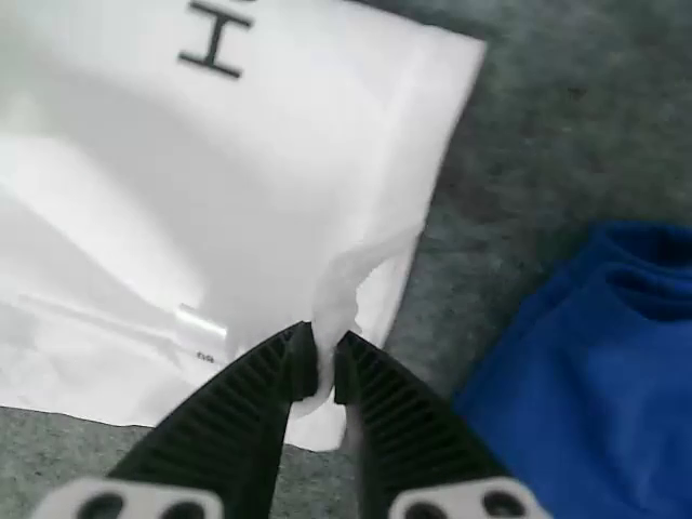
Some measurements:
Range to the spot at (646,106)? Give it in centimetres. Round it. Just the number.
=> 16
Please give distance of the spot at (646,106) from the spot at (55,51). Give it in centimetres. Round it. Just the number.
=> 19
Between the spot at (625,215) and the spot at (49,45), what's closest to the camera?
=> spot at (49,45)
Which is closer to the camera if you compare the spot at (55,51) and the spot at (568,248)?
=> spot at (55,51)
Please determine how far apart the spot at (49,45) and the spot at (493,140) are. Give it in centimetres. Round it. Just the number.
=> 14
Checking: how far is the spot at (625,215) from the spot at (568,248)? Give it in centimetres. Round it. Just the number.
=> 2
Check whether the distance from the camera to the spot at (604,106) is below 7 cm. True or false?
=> false
